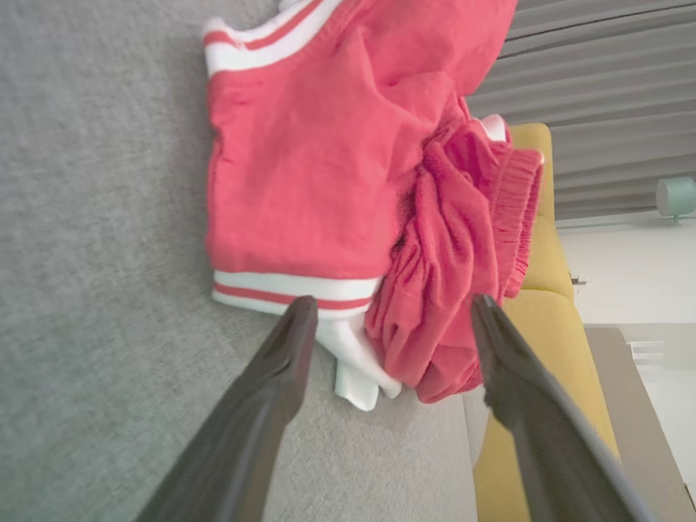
<question>Is the point at (387,228) farther from the camera than the garment seen at (330,176)?</question>
<answer>Yes.</answer>
<question>Camera-to-point at (37,108) range? Answer in centimeters. A rough figure will do. Just the number.</question>
<answer>10</answer>
<question>Compute the depth of the point at (580,224) in camera coordinates. Answer in centimeters. A rough figure will do. Just the number.</question>
<answer>326</answer>
